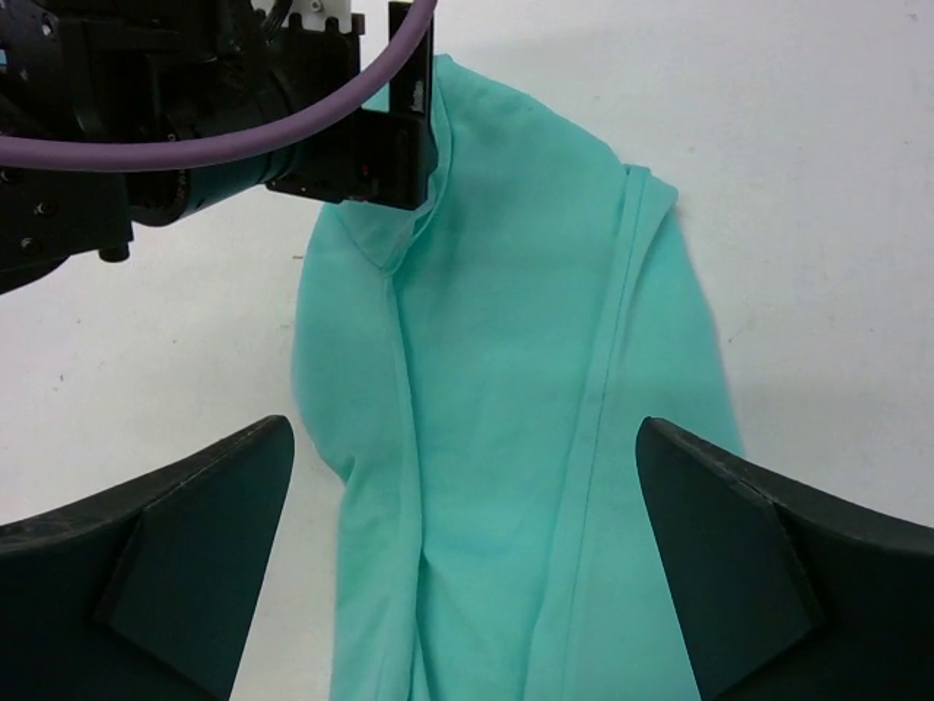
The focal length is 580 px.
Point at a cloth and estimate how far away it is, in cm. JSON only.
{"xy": [493, 335], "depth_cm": 38.4}
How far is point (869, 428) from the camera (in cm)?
30.9
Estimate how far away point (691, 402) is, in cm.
33.6
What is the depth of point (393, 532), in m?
0.353
